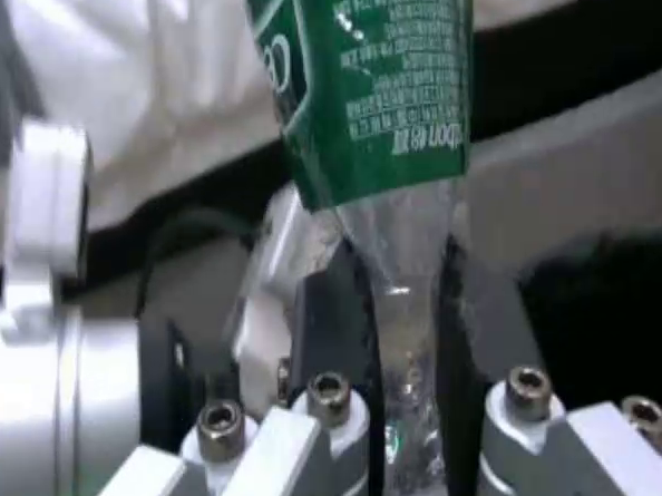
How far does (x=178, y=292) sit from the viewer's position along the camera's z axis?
0.77m

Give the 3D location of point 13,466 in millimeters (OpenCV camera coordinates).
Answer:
(-112, 58, 193)

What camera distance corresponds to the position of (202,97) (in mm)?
620

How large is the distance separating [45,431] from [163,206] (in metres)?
0.52

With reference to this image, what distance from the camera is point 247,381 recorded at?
0.24 m

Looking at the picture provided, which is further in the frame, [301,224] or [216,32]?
[216,32]

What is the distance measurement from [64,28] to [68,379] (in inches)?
16.40

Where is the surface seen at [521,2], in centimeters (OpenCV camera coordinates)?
(26.1, -25.2, 74.6)

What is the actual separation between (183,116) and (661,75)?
28.77 inches

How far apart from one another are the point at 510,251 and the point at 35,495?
30.04 inches

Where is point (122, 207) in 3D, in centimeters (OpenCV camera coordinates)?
(-24.8, -3.5, 65.5)

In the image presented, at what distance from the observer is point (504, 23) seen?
0.76m

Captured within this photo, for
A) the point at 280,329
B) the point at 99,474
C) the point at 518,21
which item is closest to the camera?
the point at 99,474

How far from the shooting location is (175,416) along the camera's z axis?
0.727 ft

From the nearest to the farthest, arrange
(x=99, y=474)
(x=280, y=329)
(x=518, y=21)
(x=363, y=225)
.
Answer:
(x=363, y=225) → (x=99, y=474) → (x=280, y=329) → (x=518, y=21)

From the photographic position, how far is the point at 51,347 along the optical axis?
0.21 metres

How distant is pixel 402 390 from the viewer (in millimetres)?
123

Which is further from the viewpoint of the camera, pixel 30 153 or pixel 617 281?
pixel 617 281

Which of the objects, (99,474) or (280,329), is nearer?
(99,474)

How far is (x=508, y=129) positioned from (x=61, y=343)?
0.73 meters

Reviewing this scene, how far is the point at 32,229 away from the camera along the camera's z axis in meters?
0.22

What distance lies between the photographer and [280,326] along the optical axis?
0.25 meters

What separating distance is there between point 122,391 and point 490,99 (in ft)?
2.27
